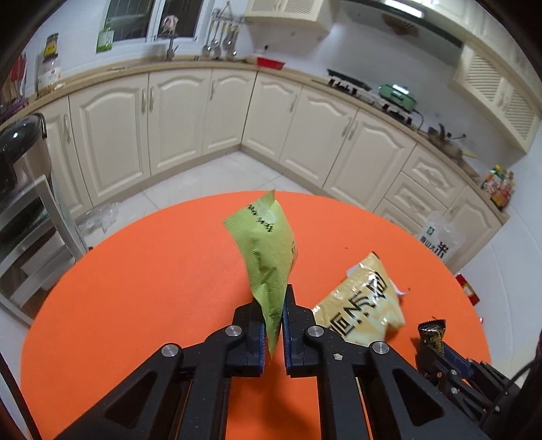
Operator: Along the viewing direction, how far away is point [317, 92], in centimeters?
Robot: Maybe 100.3 cm.
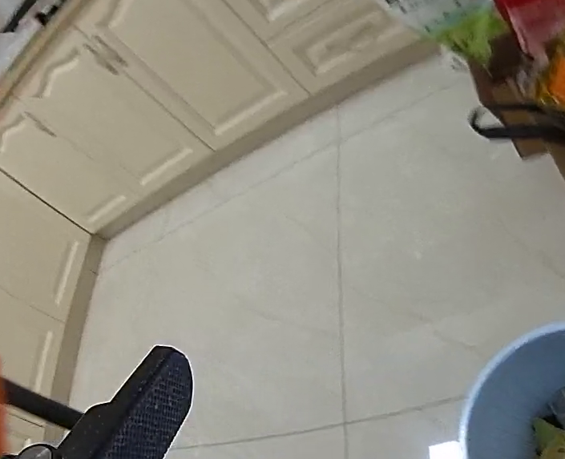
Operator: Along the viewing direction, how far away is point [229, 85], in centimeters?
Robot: Maybe 134.7 cm.
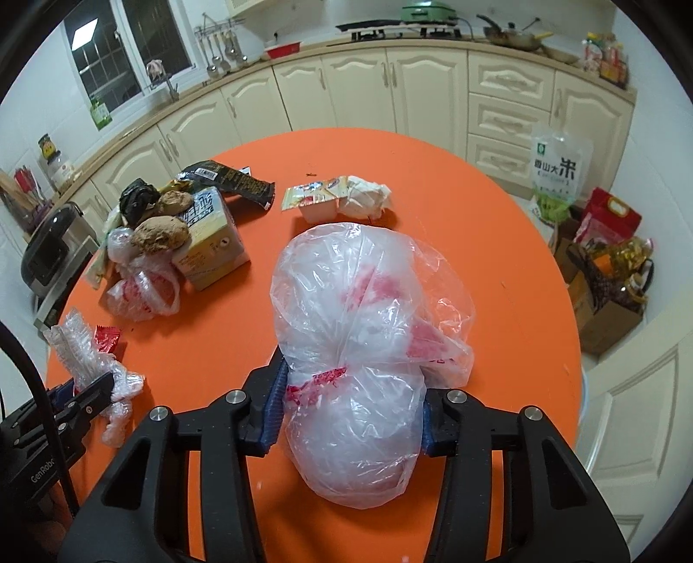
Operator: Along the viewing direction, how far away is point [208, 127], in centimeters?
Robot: Maybe 110.0 cm.
